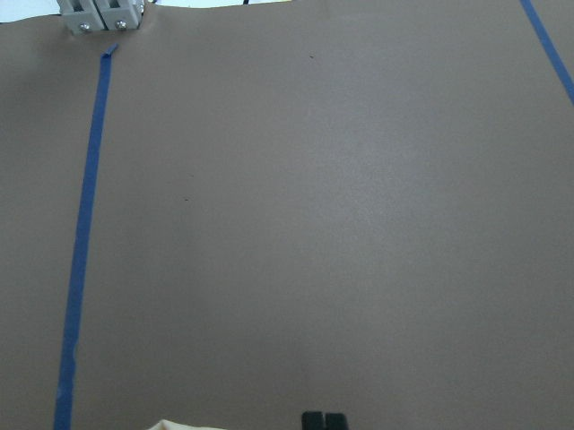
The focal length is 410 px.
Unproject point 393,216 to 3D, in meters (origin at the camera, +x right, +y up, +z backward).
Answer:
(0.076, -0.002, -0.300)

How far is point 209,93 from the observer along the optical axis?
357 mm

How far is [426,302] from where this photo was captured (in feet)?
0.887

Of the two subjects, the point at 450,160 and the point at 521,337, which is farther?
the point at 450,160

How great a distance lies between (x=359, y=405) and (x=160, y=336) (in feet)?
0.425

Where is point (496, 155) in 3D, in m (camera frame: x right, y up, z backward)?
(0.162, 0.045, -0.322)

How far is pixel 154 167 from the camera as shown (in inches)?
12.72

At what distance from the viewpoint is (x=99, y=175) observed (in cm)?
32.1

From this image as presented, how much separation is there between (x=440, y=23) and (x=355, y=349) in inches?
12.35

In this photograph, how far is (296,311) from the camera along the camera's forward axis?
0.884 ft

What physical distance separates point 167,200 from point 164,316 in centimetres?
8.8

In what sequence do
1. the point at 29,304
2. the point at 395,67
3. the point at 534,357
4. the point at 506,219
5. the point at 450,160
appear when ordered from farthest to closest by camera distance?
1. the point at 395,67
2. the point at 450,160
3. the point at 506,219
4. the point at 29,304
5. the point at 534,357

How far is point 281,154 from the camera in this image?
0.327 meters

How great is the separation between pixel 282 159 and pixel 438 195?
0.394ft

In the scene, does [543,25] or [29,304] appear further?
[543,25]

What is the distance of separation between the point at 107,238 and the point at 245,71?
0.186 meters

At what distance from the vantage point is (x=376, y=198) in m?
0.307

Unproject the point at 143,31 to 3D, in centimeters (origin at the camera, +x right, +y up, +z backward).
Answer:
(-13.8, 17.3, -39.3)

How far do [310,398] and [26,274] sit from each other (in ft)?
0.684

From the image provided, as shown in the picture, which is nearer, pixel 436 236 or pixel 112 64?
pixel 436 236

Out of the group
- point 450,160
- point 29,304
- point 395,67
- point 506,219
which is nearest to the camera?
point 29,304

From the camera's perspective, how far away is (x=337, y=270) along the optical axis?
28.2 cm

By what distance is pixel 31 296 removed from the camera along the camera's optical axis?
0.277 metres
